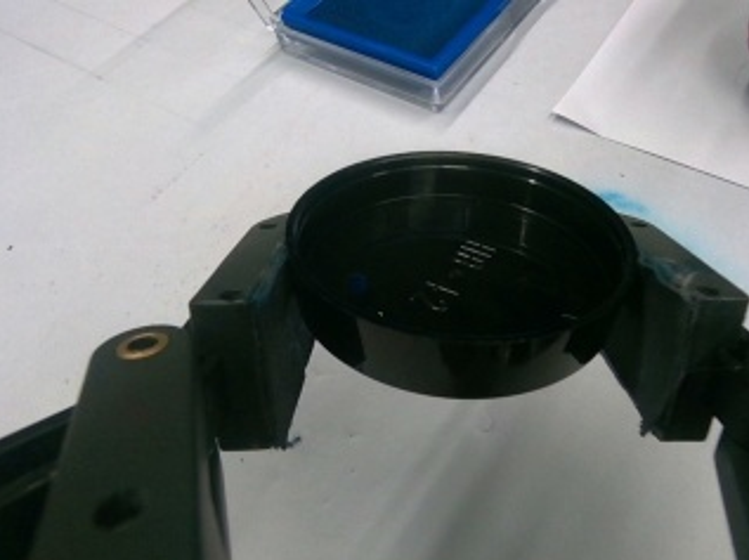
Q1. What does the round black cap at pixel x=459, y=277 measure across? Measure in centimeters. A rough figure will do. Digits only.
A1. 6

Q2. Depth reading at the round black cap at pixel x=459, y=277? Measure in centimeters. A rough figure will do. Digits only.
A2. 10

